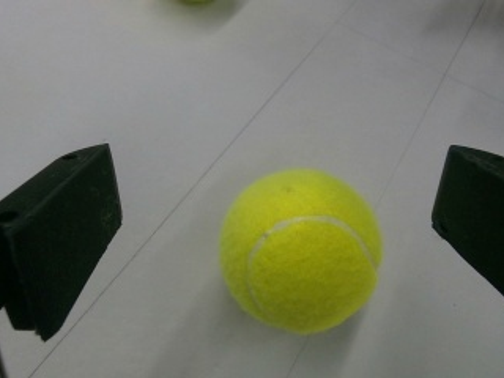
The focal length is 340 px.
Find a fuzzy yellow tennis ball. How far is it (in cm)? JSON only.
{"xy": [301, 249], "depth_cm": 11.4}
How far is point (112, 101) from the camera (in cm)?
21.4
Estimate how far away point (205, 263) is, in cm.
17.1
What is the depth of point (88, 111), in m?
0.21
